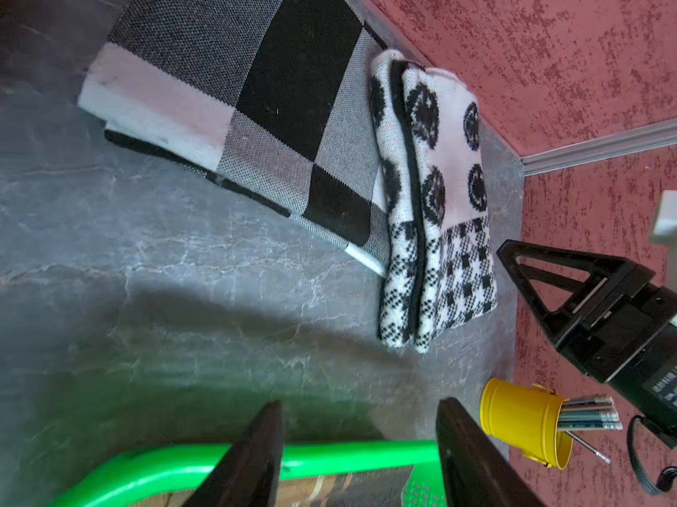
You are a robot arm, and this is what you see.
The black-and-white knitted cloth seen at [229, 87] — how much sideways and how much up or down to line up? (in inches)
left 4.1 inches / up 3.7 inches
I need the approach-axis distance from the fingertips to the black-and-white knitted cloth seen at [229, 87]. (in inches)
7.6 inches
